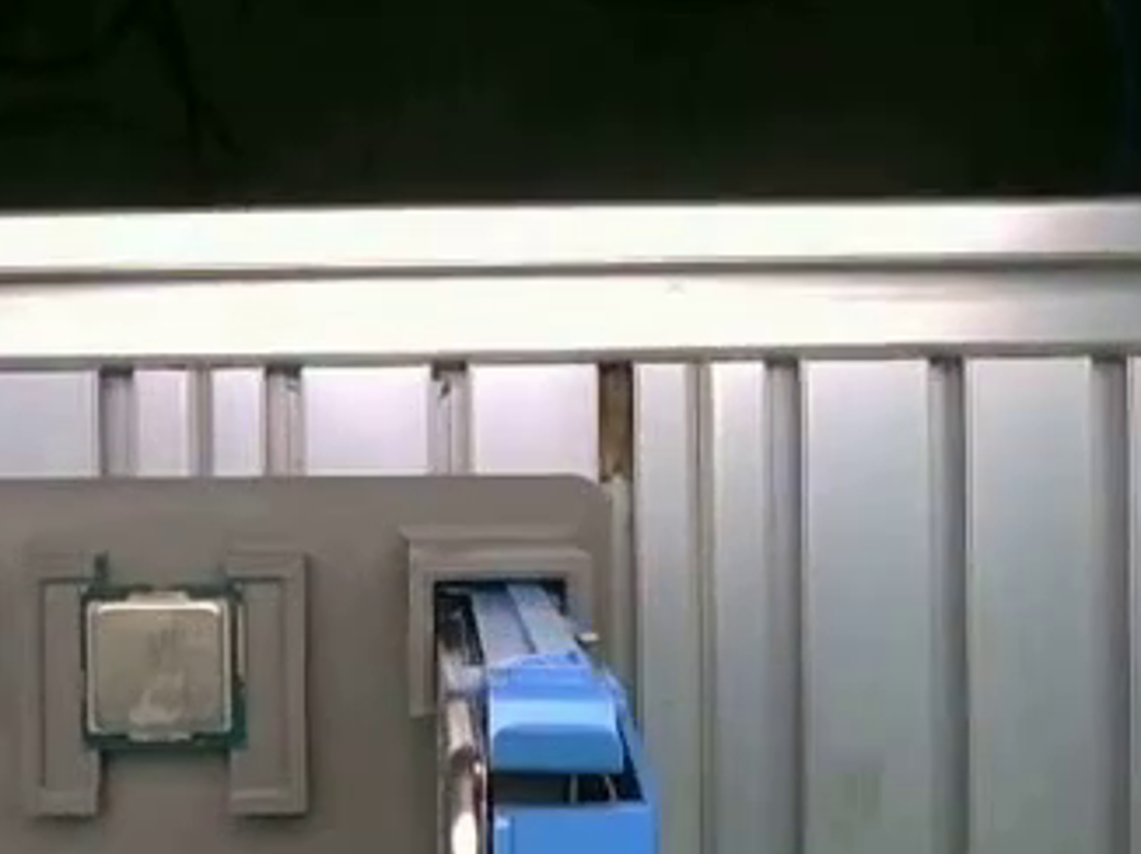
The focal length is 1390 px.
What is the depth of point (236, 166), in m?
1.16
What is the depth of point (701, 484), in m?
0.33
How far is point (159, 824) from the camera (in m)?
0.32
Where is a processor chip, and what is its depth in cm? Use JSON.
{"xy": [162, 645], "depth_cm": 31.1}
